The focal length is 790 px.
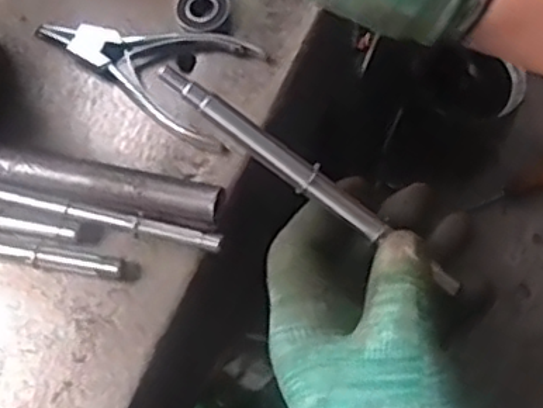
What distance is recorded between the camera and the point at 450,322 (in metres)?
0.36

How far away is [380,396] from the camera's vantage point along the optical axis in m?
0.30

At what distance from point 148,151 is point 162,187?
0.125 ft

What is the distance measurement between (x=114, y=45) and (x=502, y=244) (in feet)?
1.80

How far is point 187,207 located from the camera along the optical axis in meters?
0.43

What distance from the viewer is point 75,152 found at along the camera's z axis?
46.8 centimetres

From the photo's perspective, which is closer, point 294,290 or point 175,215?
point 294,290

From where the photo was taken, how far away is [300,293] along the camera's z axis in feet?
1.09

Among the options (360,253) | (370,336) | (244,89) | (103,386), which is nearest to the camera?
(370,336)

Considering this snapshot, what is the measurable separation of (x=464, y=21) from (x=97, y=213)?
222mm

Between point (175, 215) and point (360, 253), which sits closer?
point (360, 253)

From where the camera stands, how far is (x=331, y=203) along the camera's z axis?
34.8 centimetres

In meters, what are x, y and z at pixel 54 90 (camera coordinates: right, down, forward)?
(-0.130, -0.068, 0.484)

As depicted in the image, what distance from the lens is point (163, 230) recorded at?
43.4cm

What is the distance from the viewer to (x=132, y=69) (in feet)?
1.57

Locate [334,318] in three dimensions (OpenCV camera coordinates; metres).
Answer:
(0.026, 0.047, 0.326)

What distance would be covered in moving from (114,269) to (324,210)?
0.448ft

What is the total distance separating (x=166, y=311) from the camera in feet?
1.43

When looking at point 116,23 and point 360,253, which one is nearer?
point 360,253

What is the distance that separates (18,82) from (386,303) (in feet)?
0.93

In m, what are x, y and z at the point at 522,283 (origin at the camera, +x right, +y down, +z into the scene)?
(0.278, 0.088, 0.858)

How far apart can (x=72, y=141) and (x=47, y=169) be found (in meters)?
0.03

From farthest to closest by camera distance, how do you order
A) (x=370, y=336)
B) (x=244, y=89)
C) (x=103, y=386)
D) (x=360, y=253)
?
(x=244, y=89) → (x=103, y=386) → (x=360, y=253) → (x=370, y=336)
